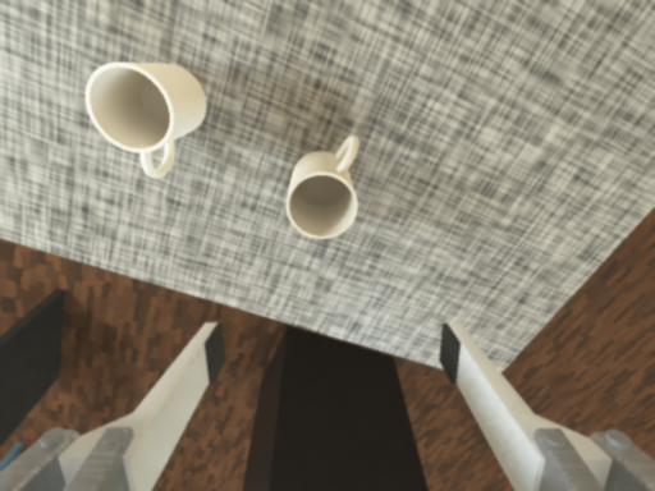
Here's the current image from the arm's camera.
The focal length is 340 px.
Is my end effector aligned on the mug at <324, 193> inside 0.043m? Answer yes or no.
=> Yes
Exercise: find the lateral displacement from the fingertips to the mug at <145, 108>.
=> Left 0.214m
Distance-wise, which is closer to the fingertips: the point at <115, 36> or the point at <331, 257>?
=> The point at <331, 257>
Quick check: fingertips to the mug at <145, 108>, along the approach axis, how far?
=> Roughly 0.285m
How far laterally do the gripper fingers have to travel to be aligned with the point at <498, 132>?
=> Right 0.205m
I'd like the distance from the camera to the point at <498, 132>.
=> Roughly 0.413m
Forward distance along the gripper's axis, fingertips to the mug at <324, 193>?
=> Roughly 0.315m
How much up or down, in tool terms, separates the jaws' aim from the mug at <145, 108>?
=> Up 0.125m
